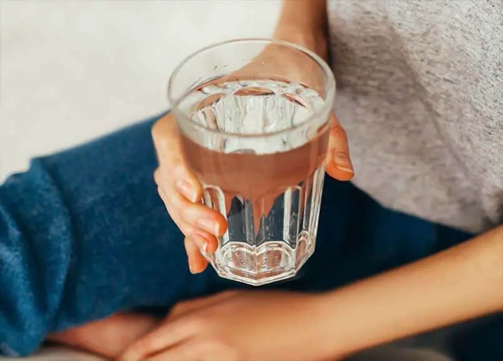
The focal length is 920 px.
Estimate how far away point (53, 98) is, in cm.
81.8
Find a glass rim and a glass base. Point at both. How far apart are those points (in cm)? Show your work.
Glass rim: pixel (264, 41), depth ~ 50.9 cm
Glass base: pixel (262, 260), depth ~ 56.0 cm
Gap in the image plane ~ 12.5 cm
Depth gap = 56.0 - 50.9 = 5.1 cm
Total distance = sqrt(gap in the image plane**2 + depth gap**2) = sqrt(12.5**2 + 5.1**2) = 13.5 cm
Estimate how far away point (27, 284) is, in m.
0.594
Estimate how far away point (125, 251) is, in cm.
63.5
